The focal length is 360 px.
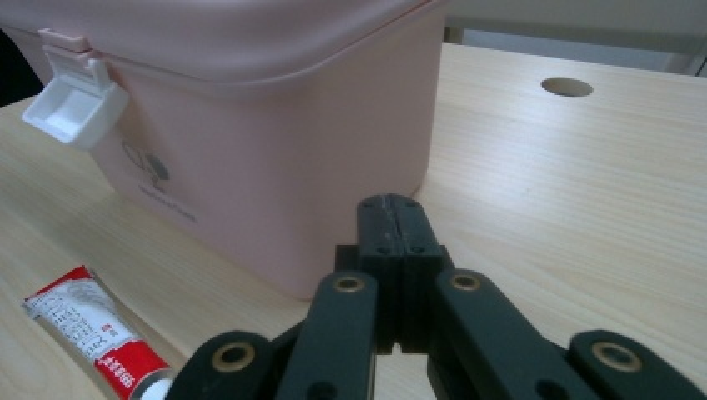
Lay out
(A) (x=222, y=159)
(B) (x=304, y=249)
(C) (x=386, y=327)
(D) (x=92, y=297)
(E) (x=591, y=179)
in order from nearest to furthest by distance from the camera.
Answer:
(C) (x=386, y=327) < (A) (x=222, y=159) < (B) (x=304, y=249) < (D) (x=92, y=297) < (E) (x=591, y=179)

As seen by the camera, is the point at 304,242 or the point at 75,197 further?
the point at 75,197

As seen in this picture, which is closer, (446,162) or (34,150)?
(446,162)

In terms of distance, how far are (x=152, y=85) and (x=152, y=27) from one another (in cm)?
3.1

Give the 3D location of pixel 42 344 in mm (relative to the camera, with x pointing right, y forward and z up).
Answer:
(-162, 188, -75)

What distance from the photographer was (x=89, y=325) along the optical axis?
0.590ft

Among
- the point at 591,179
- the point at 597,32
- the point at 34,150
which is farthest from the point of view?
the point at 597,32

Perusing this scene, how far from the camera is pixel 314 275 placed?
0.187 m

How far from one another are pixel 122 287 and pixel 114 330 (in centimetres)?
4.3

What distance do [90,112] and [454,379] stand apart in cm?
17.8

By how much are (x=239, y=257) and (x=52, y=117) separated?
111 mm

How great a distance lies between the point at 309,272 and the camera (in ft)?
0.610

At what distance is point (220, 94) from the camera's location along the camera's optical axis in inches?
4.89

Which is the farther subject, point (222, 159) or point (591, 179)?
point (591, 179)

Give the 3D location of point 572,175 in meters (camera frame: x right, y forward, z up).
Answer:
(0.164, 0.268, 0.018)

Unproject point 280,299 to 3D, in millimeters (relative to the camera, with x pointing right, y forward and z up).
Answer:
(-40, 201, -55)

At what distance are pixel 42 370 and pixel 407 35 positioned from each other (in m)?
0.241

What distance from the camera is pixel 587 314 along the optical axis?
0.184 metres

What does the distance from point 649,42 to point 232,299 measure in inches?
64.56

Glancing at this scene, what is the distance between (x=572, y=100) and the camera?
0.355 meters

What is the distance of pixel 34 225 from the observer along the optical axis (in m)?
0.258

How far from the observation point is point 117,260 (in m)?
0.230

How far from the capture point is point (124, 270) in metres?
0.223
